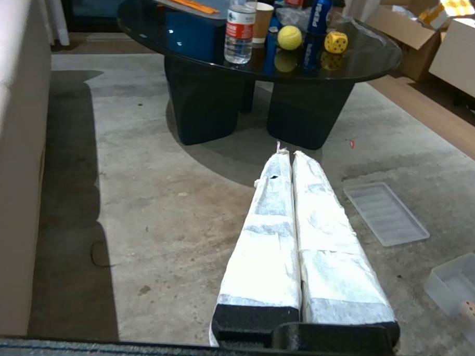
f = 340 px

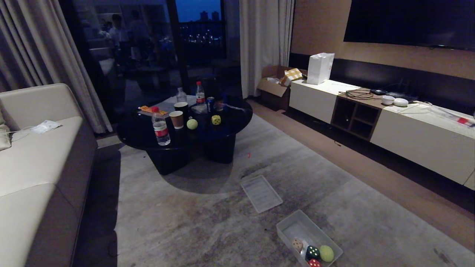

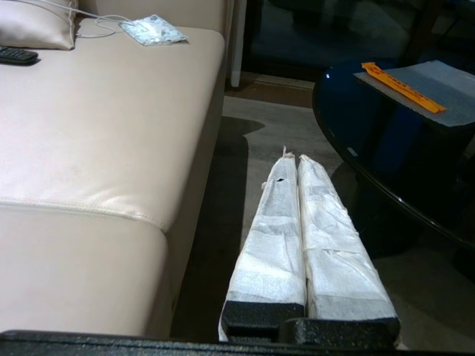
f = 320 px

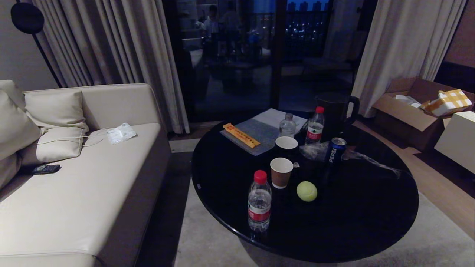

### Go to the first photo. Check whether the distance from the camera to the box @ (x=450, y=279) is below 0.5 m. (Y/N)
N.

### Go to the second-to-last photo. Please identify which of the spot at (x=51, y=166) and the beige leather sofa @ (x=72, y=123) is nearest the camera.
The spot at (x=51, y=166).

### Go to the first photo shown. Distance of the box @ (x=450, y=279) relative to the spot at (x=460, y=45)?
1.46 m.

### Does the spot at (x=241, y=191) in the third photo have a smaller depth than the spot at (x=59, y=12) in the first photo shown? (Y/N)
Y.

